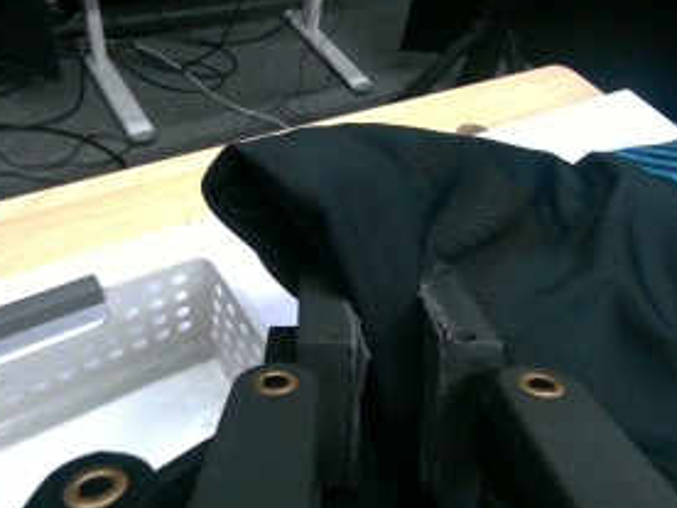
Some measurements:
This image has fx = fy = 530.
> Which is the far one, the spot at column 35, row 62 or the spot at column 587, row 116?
The spot at column 35, row 62.
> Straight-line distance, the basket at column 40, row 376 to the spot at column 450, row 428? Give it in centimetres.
Straight line: 28.9 centimetres.
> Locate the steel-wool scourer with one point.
No steel-wool scourer in view, so I can't say.
